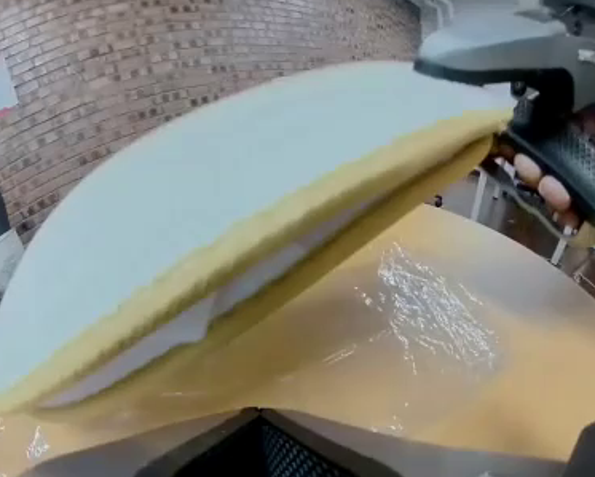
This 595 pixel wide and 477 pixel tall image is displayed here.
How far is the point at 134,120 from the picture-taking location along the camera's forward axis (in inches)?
45.85

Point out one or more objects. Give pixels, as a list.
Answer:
- slipper [225, 193]

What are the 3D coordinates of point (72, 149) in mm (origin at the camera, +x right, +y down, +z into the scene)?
(-1151, -556, 957)

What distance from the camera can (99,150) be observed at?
106.5cm

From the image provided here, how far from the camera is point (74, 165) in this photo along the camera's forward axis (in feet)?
3.22

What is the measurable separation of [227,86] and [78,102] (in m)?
0.91

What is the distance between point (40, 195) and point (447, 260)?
5.385 feet

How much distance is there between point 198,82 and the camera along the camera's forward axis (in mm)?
1361

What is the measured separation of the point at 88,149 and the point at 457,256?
1.58 metres

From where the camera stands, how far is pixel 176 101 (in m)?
1.30

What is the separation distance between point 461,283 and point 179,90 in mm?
1678

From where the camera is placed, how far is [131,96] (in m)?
1.11

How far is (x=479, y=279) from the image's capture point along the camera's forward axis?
0.18 metres

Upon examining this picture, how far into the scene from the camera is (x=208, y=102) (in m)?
1.44

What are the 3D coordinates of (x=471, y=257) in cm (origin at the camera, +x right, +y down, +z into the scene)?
(16.0, 1.1, 20.4)
